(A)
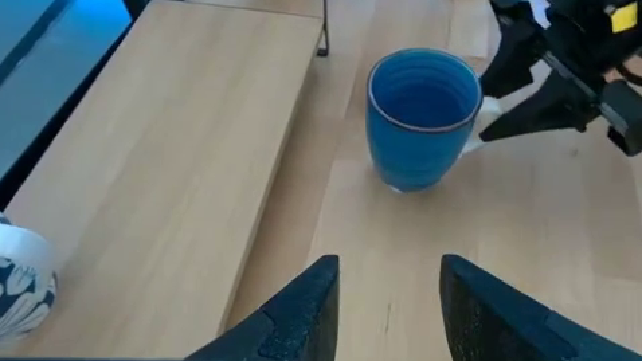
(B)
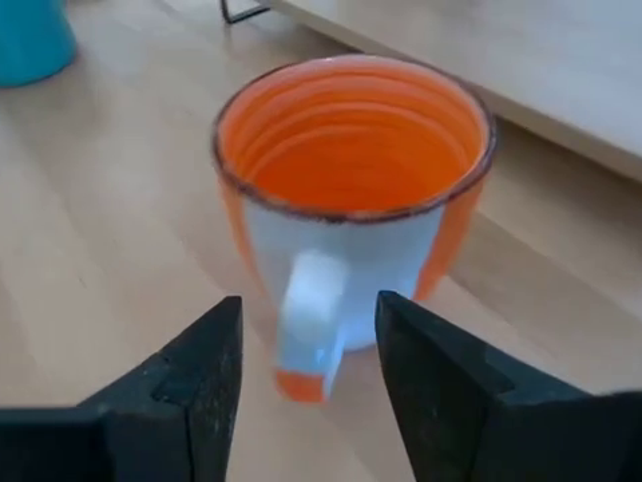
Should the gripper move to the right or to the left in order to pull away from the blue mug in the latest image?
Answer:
right
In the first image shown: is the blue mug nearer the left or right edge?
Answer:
right
